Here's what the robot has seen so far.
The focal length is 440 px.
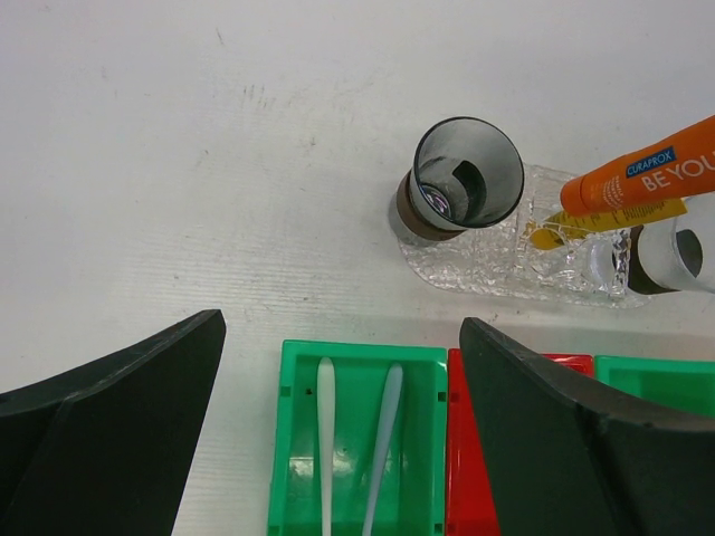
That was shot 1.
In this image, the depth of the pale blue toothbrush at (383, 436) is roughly 357 mm.
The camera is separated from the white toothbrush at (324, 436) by 346 mm.
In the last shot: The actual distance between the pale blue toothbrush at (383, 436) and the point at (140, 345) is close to 284 mm.
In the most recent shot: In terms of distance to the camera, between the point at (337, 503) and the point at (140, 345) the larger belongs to the point at (337, 503).
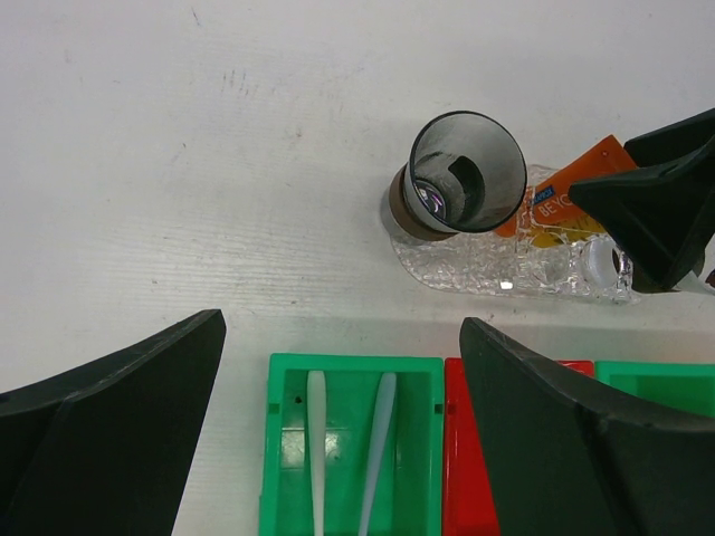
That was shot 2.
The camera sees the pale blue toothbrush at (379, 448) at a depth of 343 mm.
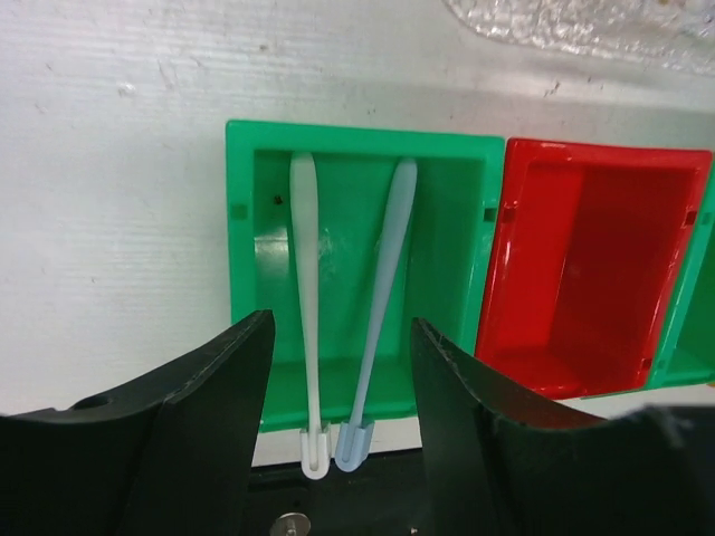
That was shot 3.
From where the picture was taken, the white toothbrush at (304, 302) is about 244 mm away.
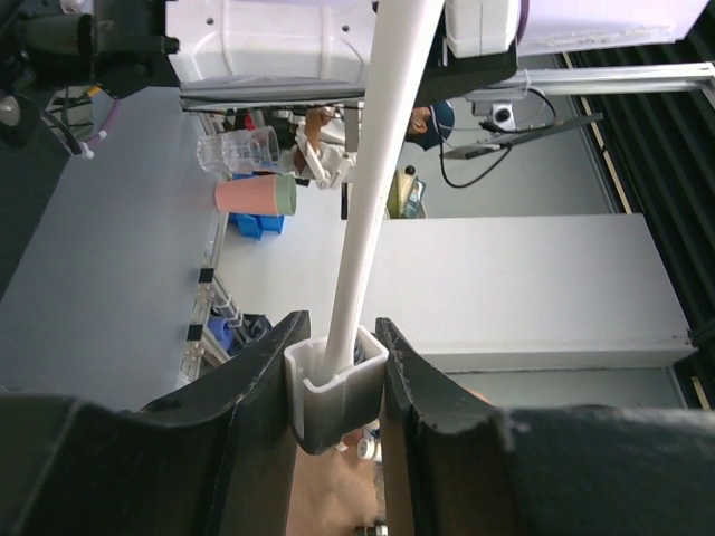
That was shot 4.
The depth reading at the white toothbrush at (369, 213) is 83 mm.
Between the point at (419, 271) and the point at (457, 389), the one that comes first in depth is the point at (457, 389).
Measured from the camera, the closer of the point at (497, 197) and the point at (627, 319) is the point at (627, 319).
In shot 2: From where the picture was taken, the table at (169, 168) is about 358 mm away.
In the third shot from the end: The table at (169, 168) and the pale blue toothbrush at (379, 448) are 282 mm apart.
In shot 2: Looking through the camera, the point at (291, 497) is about 348 mm away.
